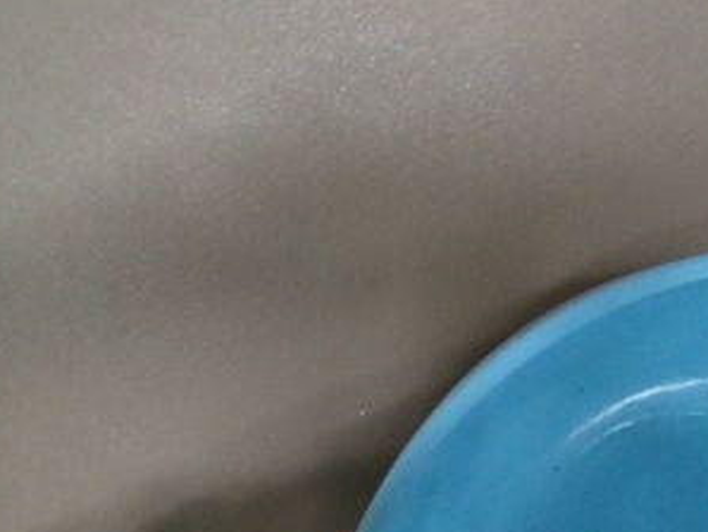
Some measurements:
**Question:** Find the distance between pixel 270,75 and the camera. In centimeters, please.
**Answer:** 16.9 cm

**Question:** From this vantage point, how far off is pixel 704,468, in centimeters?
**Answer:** 16.0 cm

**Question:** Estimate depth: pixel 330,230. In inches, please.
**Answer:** 6.8 in

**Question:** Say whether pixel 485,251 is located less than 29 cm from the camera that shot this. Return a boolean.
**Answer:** True

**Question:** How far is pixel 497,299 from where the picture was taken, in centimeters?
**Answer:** 17.3 cm

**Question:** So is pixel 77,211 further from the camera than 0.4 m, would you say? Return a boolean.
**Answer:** False

